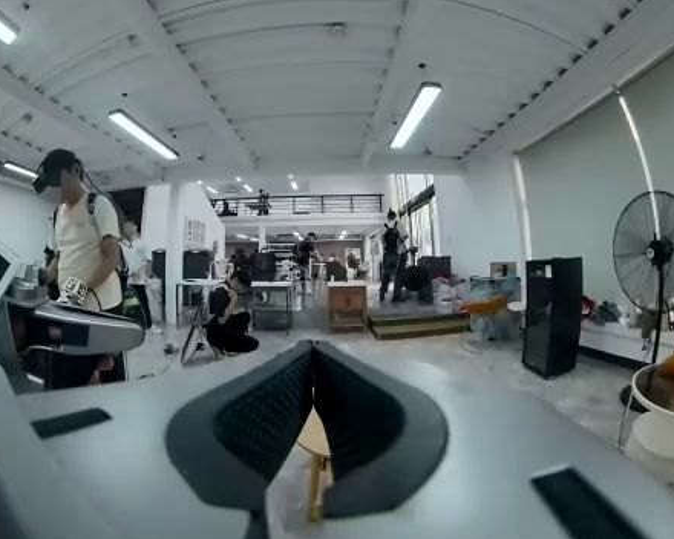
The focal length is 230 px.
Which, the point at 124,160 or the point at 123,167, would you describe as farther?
the point at 123,167

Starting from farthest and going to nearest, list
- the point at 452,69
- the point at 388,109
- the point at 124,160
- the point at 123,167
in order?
the point at 123,167 > the point at 124,160 > the point at 388,109 > the point at 452,69

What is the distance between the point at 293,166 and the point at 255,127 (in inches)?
44.90

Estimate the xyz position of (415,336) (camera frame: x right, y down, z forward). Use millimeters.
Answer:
(1135, 976, 3284)

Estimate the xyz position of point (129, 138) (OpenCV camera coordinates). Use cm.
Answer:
(-301.1, -178.5, 221.5)

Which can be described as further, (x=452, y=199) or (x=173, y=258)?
(x=452, y=199)

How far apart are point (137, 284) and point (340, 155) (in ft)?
12.278

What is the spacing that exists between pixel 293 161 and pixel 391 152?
5.537 ft

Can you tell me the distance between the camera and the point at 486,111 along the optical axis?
2180mm

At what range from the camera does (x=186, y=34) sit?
967 mm

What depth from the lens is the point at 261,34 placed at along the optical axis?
1.141m

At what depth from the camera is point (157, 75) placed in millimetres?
1303

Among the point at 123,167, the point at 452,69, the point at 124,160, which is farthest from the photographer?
the point at 123,167

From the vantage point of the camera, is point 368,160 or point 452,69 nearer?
point 452,69

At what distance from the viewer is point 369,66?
5.230 ft

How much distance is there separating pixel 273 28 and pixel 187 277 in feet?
13.221

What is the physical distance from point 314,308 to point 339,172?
7.757ft

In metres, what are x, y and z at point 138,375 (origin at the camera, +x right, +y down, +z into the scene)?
(-1.873, 1.124, 1.740)

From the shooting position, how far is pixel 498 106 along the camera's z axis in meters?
2.056

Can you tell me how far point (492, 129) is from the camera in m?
2.592

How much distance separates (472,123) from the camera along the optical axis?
2.485m

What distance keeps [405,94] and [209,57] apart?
6.531 ft

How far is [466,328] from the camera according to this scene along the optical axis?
3340 millimetres
